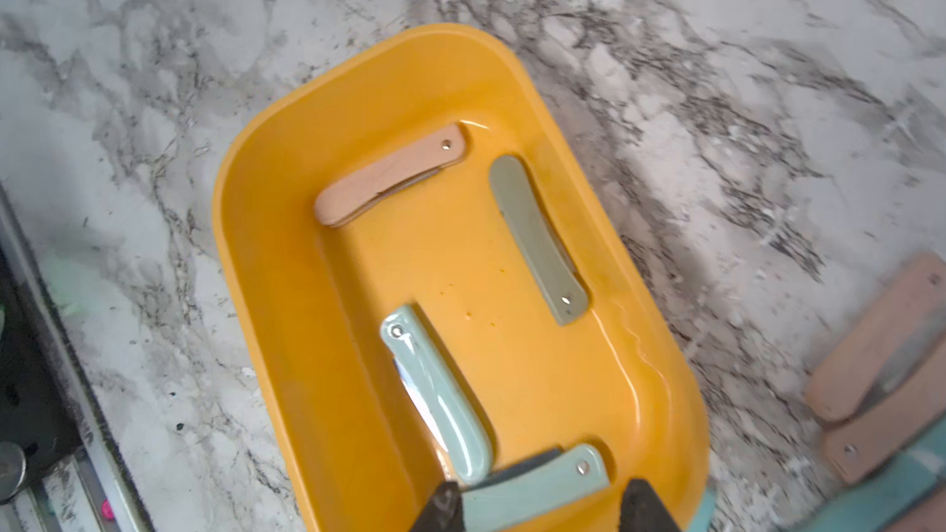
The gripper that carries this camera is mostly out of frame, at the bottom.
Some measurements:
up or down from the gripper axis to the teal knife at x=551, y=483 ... down
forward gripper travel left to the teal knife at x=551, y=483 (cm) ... 8
